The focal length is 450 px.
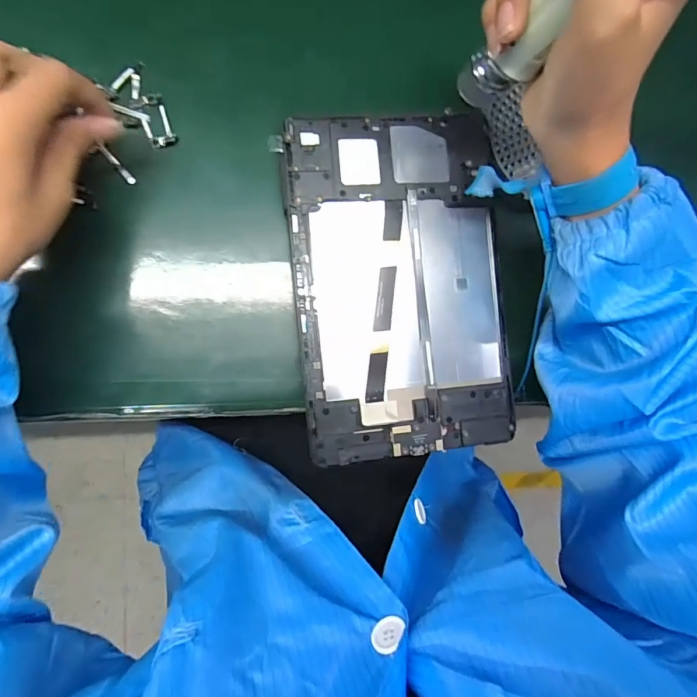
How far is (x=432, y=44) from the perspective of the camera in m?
0.32

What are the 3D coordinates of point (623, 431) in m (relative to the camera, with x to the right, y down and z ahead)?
(0.176, 0.053, 0.286)

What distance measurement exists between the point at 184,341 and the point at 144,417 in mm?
60

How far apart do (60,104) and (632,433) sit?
0.38m

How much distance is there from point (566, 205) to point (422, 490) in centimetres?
25.5

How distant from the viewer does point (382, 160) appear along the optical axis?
12.48 inches

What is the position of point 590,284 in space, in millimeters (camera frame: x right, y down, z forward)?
(134, -35, 246)

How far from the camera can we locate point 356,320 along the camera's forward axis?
1.037 feet

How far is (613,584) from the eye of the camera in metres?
0.27

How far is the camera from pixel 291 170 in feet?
1.00

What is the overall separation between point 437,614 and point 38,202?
1.006 ft

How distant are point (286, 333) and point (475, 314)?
0.14m

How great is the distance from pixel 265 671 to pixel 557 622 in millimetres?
148

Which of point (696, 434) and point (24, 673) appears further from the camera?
point (696, 434)

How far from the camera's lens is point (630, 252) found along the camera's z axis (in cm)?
23.6

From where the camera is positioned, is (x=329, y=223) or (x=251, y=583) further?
(x=329, y=223)

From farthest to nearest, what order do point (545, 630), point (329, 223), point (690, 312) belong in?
point (329, 223), point (690, 312), point (545, 630)

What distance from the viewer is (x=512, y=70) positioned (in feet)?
0.75

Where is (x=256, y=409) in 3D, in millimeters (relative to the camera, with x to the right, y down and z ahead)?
(-68, 45, 335)

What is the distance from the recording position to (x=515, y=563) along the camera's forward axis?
27.1 cm

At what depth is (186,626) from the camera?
0.23 m

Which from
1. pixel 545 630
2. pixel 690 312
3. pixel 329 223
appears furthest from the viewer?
pixel 329 223
